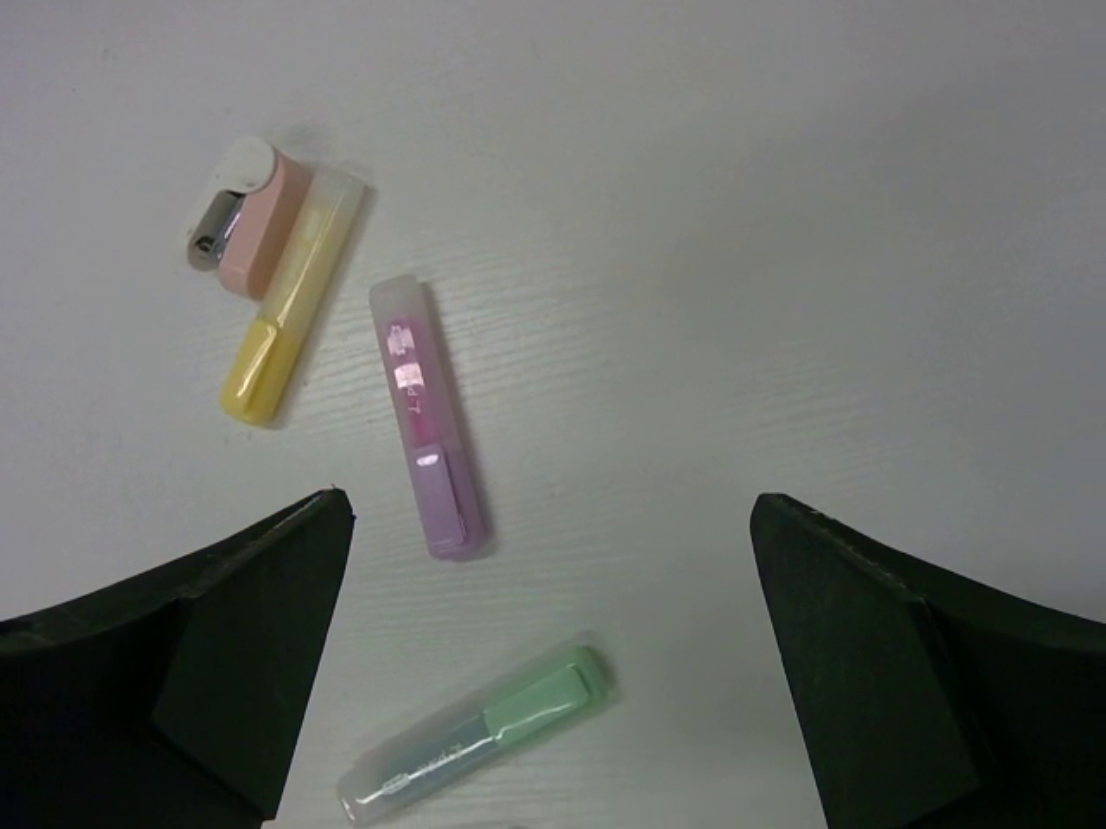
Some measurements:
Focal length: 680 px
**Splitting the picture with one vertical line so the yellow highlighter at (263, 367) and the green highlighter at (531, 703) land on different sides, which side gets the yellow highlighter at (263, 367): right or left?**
Left.

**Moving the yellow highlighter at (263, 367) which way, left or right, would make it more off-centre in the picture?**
Left.

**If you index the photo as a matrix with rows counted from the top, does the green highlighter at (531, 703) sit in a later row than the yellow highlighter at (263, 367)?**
Yes.

